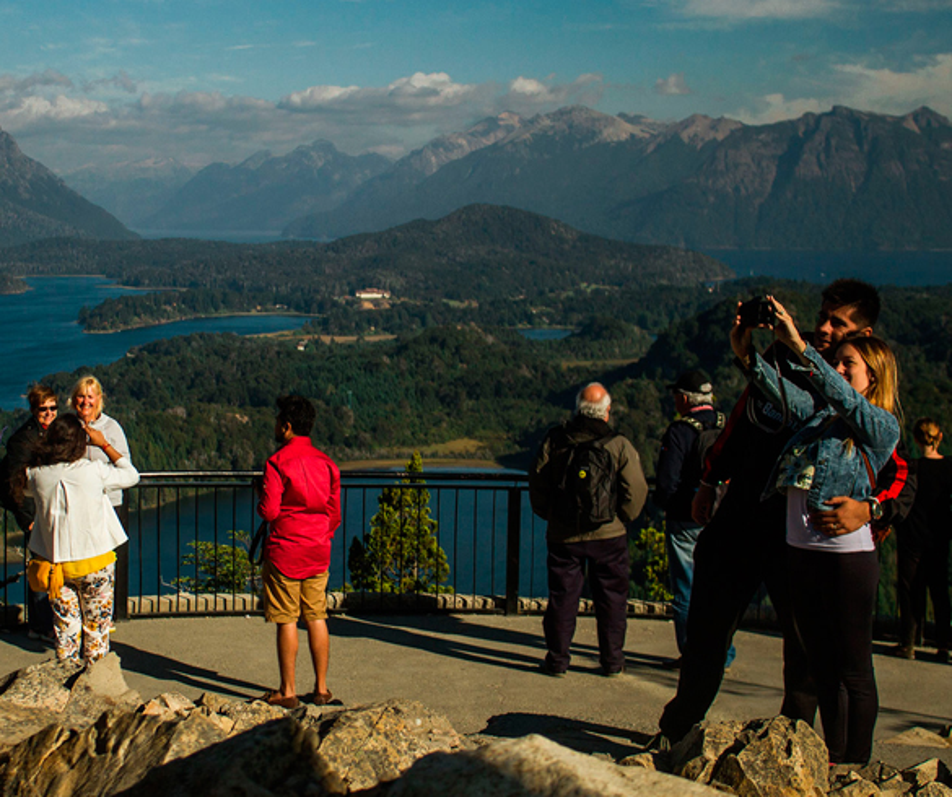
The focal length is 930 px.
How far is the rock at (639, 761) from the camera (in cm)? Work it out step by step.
Edges: (618, 761), (663, 761)
True size ≈ 16.6 cm
Apparent size = 663 - 618 = 45 px
Distance = focal length · true size / apparent size = 930 · 16.6 / 45 = 343.1 cm
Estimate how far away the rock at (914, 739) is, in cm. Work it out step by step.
Edges: (885, 740), (951, 746)
True size ≈ 33.3 cm
Apparent size = √((951 - 885)² + (746 - 740)²) = 66 px
Distance = focal length · true size / apparent size = 930 · 33.3 / 66 = 469.2 cm
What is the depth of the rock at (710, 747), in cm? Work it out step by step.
Edges: (730, 720), (690, 780)
True size ≈ 25.2 cm
Apparent size = √((730 - 690)² + (780 - 720)²) = 72 px
Distance = focal length · true size / apparent size = 930 · 25.2 / 72 = 325.5 cm
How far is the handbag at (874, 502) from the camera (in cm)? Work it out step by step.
Edges: (862, 453), (887, 536)
True size ≈ 34.0 cm
Apparent size = √((887 - 862)² + (536 - 453)²) = 87 px
Distance = focal length · true size / apparent size = 930 · 34.0 / 87 = 363.4 cm
